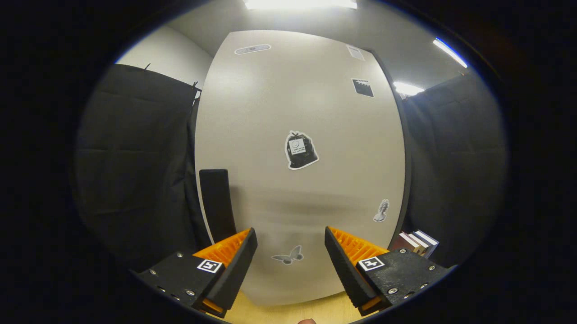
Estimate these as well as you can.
> From the camera's point of view, which is nearer: the point at (191, 243) or the point at (186, 131)?
the point at (191, 243)
> The point at (191, 151) — depth?
832 mm
> From the point at (191, 151), how far is the point at (182, 124)?
249 mm
> Can you tell how far the point at (188, 205) is from the camera?
767 mm
